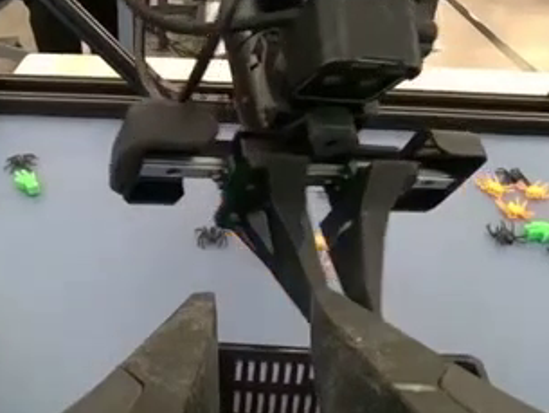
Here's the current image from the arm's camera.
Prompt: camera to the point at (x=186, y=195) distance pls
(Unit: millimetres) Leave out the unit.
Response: 526

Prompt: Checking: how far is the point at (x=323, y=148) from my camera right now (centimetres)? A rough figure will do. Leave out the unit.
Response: 26

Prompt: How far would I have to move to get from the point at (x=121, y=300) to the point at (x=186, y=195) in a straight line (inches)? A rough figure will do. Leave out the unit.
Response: 6

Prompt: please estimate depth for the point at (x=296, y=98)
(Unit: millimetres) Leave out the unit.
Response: 259

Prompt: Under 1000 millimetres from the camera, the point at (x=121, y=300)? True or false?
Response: True.

